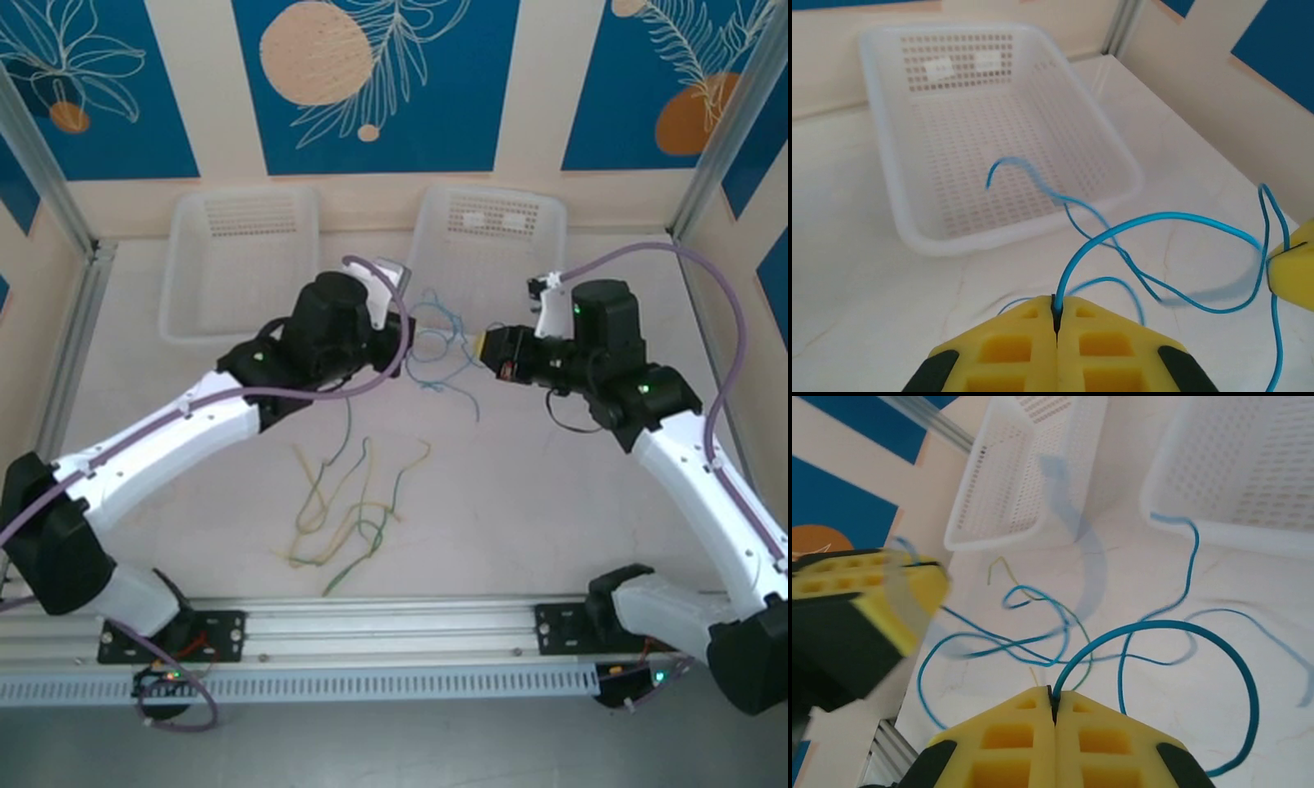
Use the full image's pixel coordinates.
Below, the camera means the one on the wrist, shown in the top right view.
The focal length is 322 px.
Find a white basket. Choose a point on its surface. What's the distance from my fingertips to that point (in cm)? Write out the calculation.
Where the fingertips would meet: at (1058, 314), depth ≈ 9.4 cm
White basket: at (1021, 235), depth ≈ 29.2 cm
Ahead = object depth − fingertip depth = 29.2 − 9.4 = 19.8 cm
Right of the fingertips ≈ -3.1 cm
Down from the fingertips ≈ 0.1 cm
Total distance = √(ahead² + right² + down²) = √(19.8² + (-3.1)² + 0.1²) = 20.0 cm
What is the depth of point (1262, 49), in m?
0.523
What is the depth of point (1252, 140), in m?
0.586
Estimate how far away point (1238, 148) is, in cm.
61.1
